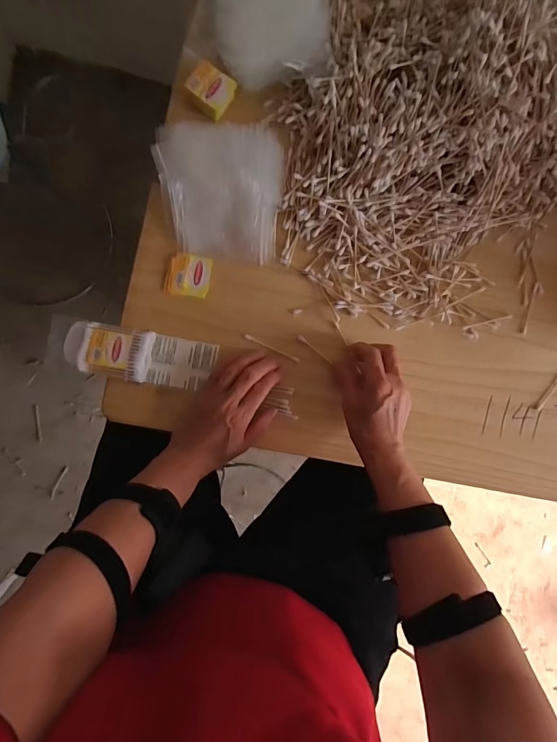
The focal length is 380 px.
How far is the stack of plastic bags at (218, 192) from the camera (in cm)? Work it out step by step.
Edges: (222, 123), (222, 257)
Physical size ≈ 15.6 cm
Size in pixels = 257 − 123 = 134 px
Distance from the camera = focal length × physical size ÷ size in pixels = 380 × 15.6 ÷ 134 = 44.2 cm
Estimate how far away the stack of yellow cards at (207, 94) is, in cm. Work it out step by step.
Edges: (188, 76), (229, 106)
Physical size ≈ 6.0 cm
Size in pixels = √((229 − 188)² + (106 − 76)²) = 51 px
Distance from the camera = focal length × physical size ÷ size in pixels = 380 × 6.0 ÷ 51 = 44.7 cm
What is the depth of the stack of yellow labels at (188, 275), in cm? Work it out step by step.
Edges: (165, 272), (210, 280)
Physical size ≈ 5.4 cm
Size in pixels = √((210 − 165)² + (280 − 272)²) = 46 px
Distance from the camera = focal length × physical size ÷ size in pixels = 380 × 5.4 ÷ 46 = 44.6 cm
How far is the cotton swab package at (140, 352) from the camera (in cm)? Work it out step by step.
Edges: (63, 342), (212, 369)
Physical size ≈ 17.5 cm
Size in pixels = √((212 − 63)² + (369 − 342)²) = 151 px
Distance from the camera = focal length × physical size ÷ size in pixels = 380 × 17.5 ÷ 151 = 44.0 cm
